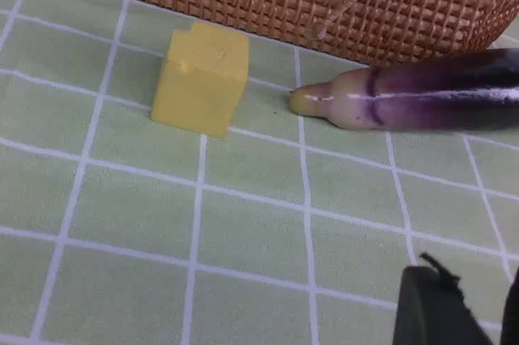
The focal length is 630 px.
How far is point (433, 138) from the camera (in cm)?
34.9
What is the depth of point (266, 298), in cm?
23.7
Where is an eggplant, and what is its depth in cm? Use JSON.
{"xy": [445, 90], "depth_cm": 30.4}
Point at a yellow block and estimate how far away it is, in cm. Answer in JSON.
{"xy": [201, 79], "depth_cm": 25.9}
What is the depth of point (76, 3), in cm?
31.5
